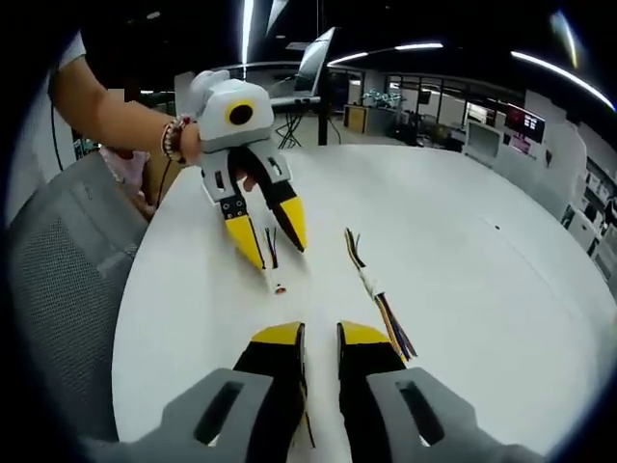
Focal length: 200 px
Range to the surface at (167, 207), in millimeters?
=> 301 millimeters
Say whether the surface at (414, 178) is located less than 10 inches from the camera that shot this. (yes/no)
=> no
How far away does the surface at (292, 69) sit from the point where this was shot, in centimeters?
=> 462.4 centimeters
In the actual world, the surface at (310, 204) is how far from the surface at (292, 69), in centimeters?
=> 656.5 centimeters
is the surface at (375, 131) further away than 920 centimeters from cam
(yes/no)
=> no
